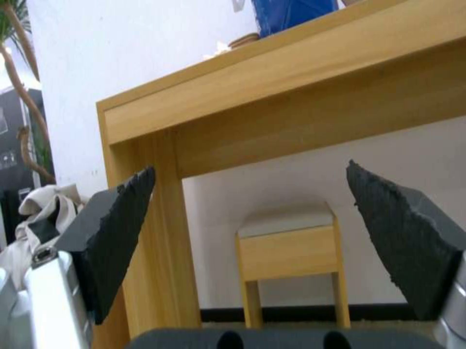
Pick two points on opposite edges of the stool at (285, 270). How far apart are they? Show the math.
Actual size ≈ 32.6 cm
Edge pixels: (240, 275), (342, 264)
Size in pixels = √((342 - 240)² + (275 - 264)²) = 103 px
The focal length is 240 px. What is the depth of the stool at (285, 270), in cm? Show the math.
Distance from the camera = focal length × actual size / size in pixels = 240 × 32.6 / 103 = 76.0 cm
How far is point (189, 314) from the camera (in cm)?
98.9
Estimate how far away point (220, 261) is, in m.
1.12
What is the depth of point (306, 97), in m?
0.88
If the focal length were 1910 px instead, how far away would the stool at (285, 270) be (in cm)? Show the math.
Distance from the camera = focal length × actual size / size in pixels = 1910 × 32.6 / 103 = 604.5 cm
